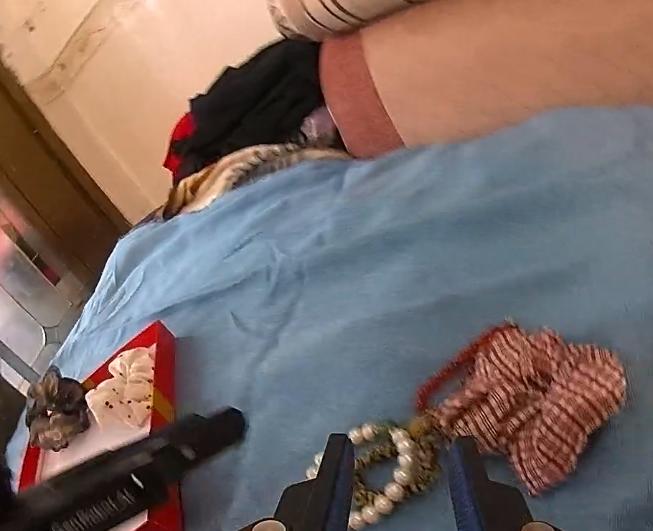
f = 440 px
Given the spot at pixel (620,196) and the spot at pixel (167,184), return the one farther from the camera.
spot at pixel (167,184)
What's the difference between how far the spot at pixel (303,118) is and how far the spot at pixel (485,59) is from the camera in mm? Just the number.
228
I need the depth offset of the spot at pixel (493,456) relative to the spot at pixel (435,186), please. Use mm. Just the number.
-226
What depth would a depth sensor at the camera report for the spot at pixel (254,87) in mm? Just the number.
728
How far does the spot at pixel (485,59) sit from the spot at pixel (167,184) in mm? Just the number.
1014
